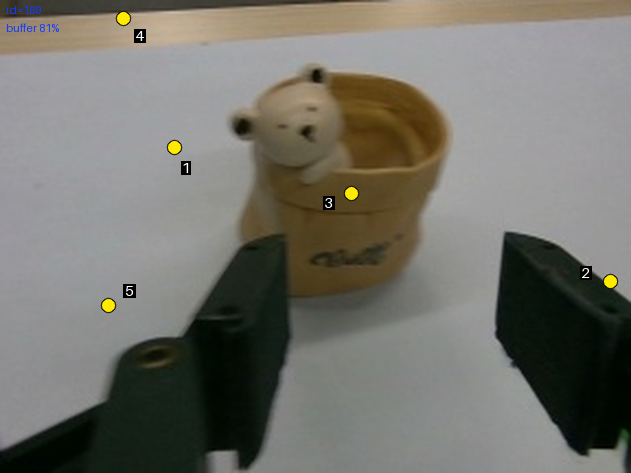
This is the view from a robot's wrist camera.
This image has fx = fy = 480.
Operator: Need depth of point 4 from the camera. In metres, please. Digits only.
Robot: 0.407
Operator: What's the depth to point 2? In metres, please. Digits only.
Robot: 0.238
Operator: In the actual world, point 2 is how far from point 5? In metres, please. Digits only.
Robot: 0.244
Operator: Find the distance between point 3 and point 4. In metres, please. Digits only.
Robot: 0.337
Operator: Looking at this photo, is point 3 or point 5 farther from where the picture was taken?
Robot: point 5
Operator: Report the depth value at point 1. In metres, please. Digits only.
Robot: 0.277
